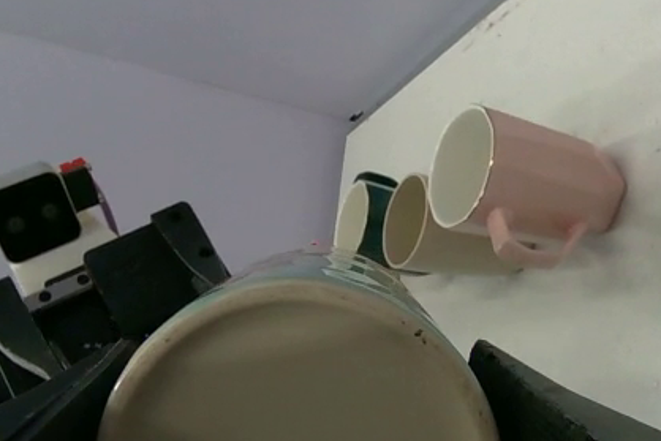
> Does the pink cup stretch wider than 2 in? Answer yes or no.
yes
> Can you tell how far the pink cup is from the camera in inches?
15.0
